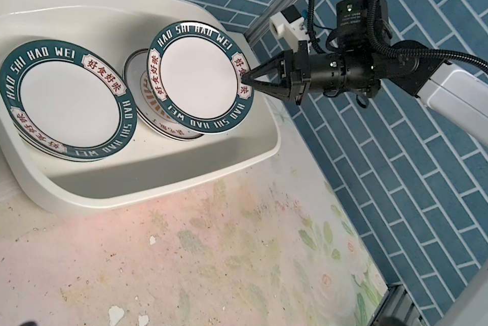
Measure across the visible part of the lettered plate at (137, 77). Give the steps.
True span ≈ 15.3 cm
Opposite edges: (127, 58), (180, 139)
Apparent span = √((180 - 127)² + (139 - 58)²) = 97 px
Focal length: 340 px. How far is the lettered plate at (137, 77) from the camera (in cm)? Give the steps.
Distance = focal length × true span / apparent span = 340 × 15.3 / 97 = 53.6 cm
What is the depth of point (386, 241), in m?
0.840
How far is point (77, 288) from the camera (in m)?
0.374
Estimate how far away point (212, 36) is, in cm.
57.9
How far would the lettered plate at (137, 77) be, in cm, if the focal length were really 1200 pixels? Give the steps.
Distance = focal length × true span / apparent span = 1200 × 15.3 / 97 = 189.3 cm
